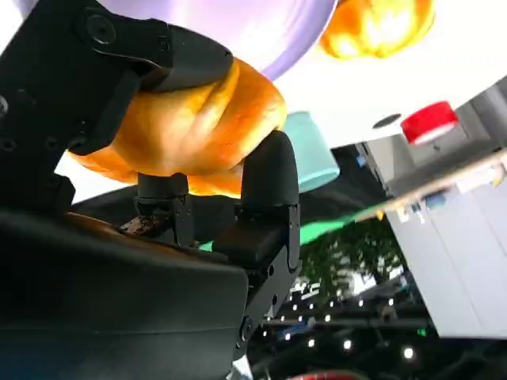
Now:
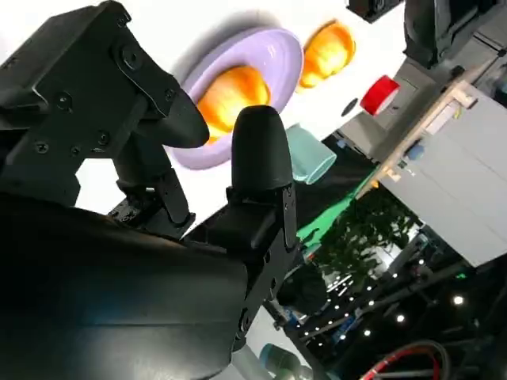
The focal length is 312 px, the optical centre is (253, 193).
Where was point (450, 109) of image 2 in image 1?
[492, 173]
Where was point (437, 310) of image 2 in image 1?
[384, 352]
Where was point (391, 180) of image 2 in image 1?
[398, 218]
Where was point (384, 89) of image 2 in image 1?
[437, 119]
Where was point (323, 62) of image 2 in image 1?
[371, 22]
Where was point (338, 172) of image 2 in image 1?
[343, 189]
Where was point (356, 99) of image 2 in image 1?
[399, 115]
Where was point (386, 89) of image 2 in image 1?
[439, 118]
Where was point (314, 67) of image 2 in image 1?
[355, 25]
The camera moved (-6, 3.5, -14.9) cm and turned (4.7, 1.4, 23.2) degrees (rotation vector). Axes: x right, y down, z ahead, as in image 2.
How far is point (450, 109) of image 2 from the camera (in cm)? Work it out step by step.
Same point in image 1: (492, 173)
Lens distortion: small
With the camera's turn undone = (492, 173) rotated by (-4.7, -1.4, -23.2) degrees = (456, 110)
Shift in x = 456 - 450 = 6 px, too small to triangulate
Depth ≈ 182.8 cm
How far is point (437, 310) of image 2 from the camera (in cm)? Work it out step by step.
Same point in image 1: (384, 352)
Lens distortion: small
With the camera's turn undone = (384, 352) rotated by (-4.7, -1.4, -23.2) degrees = (438, 317)
Shift in y = 317 - 310 = 7 px, too small to triangulate
Depth ≈ 390.6 cm
